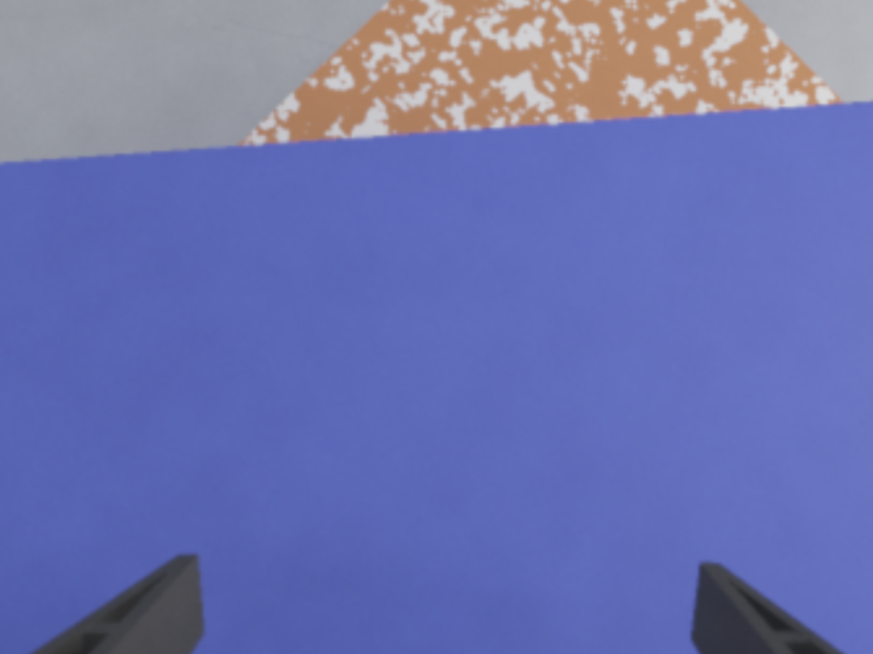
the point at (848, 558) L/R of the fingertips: Right.
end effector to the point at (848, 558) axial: 0.8 inches.
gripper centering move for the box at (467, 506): Right 0.1 inches, up 0.4 inches.
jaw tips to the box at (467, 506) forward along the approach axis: 0.7 inches.
